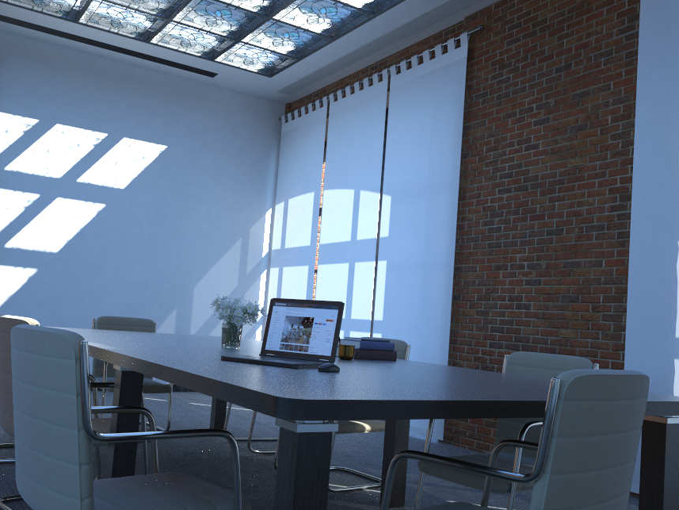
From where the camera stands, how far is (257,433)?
20.0 feet

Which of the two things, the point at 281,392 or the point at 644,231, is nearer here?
the point at 281,392

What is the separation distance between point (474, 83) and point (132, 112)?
4419mm

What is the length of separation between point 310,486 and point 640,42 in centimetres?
439

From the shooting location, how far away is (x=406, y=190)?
7103 mm

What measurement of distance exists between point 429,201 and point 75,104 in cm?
449

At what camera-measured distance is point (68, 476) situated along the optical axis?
1.94 meters

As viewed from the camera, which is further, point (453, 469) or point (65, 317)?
point (65, 317)

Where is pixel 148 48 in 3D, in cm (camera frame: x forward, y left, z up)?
(823, 220, 238)

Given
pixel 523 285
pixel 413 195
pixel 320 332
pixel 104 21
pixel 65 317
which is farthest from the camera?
pixel 65 317

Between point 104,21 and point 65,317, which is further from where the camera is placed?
point 65,317

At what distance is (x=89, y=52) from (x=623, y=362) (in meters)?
6.93

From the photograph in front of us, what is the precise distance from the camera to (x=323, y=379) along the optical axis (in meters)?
2.29

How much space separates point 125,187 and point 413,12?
13.5ft

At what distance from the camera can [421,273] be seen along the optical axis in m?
6.74

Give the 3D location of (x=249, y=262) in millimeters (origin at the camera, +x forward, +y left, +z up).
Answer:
(9484, 1215, -97)

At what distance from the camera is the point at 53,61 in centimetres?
830

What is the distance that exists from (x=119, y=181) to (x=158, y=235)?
811mm

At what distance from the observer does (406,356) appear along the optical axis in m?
4.49

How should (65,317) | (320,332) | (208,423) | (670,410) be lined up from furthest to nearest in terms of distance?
(65,317) → (208,423) → (320,332) → (670,410)

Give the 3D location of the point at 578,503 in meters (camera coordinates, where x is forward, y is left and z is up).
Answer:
(1.82, -0.63, -0.65)

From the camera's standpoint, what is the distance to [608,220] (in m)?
5.08

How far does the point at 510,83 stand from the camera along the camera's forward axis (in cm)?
611
